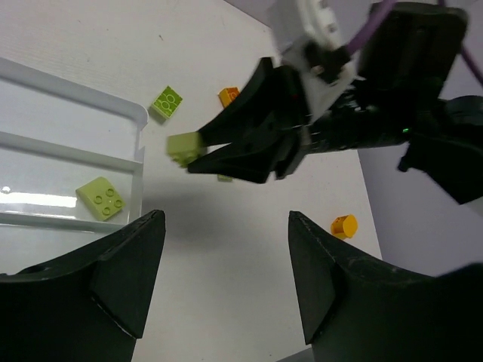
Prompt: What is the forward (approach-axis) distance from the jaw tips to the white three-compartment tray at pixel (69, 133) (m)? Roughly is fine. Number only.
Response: 0.19

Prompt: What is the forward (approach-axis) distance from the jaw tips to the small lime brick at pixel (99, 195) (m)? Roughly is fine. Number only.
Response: 0.12

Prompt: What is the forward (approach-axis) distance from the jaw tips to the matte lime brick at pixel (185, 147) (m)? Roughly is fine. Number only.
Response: 0.12

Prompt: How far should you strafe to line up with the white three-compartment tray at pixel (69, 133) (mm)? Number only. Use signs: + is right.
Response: -197

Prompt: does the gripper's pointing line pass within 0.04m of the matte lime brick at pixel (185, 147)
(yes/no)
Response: no

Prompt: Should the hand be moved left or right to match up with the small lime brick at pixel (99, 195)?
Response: left

